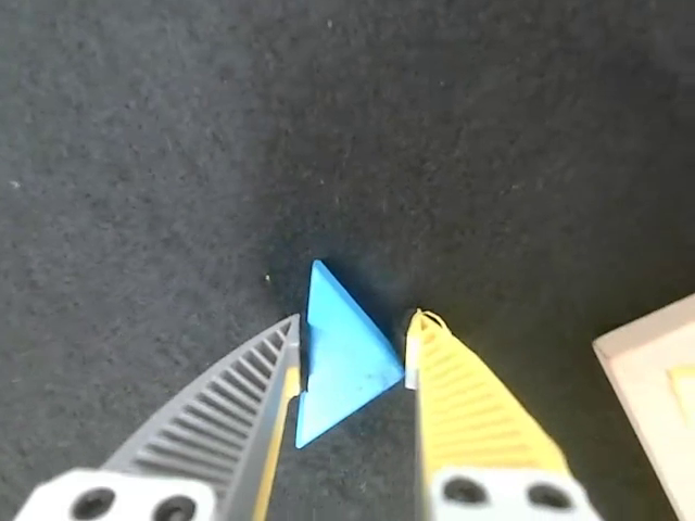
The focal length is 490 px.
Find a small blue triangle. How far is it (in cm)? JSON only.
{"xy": [342, 359], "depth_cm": 11.0}
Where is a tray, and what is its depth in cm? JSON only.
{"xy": [643, 368], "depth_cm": 10.5}
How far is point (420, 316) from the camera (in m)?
0.11
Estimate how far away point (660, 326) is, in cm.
10.4
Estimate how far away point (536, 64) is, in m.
0.09
